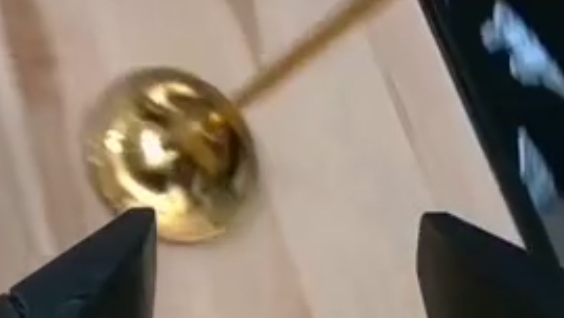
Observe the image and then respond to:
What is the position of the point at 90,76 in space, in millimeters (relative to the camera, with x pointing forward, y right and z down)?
(245, -71, -31)

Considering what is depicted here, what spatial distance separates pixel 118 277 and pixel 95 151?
16.2 centimetres

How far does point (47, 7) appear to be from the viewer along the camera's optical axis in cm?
24.5

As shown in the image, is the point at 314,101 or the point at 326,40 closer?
the point at 326,40

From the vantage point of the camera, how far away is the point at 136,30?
0.868ft

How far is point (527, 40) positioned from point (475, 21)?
5.0 centimetres

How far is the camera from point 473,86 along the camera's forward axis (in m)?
0.383

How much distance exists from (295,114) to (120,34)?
0.084 m

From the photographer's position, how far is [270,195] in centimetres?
27.3

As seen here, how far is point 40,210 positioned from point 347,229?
130 millimetres

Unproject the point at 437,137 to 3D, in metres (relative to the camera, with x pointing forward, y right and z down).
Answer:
(0.348, 0.077, -0.011)

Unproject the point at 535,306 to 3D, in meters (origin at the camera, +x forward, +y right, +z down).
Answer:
(0.076, 0.027, 0.016)

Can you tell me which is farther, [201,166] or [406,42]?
[406,42]

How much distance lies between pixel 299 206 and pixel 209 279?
0.178ft

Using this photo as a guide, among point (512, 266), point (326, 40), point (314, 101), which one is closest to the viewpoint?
point (512, 266)

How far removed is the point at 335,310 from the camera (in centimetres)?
27.2

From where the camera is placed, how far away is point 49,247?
21.4 cm

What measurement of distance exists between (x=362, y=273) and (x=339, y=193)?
0.035 meters

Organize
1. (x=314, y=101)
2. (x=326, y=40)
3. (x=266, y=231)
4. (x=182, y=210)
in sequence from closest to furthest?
(x=326, y=40) → (x=182, y=210) → (x=266, y=231) → (x=314, y=101)

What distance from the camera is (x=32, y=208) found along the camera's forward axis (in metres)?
0.215

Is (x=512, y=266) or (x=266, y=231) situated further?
(x=266, y=231)

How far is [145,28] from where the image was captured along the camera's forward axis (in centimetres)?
26.8

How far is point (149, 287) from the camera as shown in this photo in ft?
0.318
